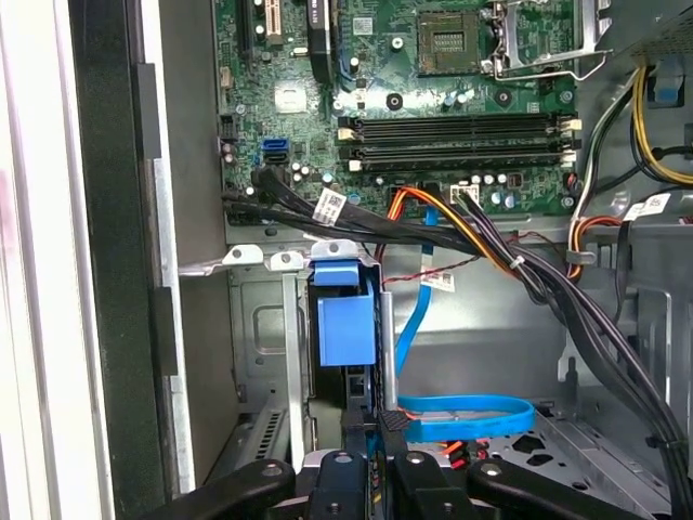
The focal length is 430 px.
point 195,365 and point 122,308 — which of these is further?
point 195,365

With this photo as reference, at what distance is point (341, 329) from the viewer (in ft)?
0.537

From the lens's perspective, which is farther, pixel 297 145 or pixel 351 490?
pixel 297 145

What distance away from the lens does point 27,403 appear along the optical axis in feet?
0.478

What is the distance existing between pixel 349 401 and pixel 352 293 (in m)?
0.043

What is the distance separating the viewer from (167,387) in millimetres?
154

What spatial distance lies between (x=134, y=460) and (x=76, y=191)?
0.095 m

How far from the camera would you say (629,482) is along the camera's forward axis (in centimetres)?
22.3

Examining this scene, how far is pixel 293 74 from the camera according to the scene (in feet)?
0.965

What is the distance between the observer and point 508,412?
199 millimetres

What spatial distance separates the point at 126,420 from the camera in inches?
5.86

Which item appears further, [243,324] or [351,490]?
[243,324]

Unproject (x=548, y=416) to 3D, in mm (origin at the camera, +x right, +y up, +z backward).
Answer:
(152, -113, -317)

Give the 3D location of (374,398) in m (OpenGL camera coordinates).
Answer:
(0.012, -0.054, -0.175)

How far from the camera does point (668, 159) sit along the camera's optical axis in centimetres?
30.8

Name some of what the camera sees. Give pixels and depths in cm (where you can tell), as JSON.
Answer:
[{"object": "blue flat cable", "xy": [468, 429]}, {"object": "disk", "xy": [344, 326], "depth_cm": 16.3}]

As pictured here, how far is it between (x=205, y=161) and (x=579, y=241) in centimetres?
24.6

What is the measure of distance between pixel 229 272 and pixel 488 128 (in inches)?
8.21
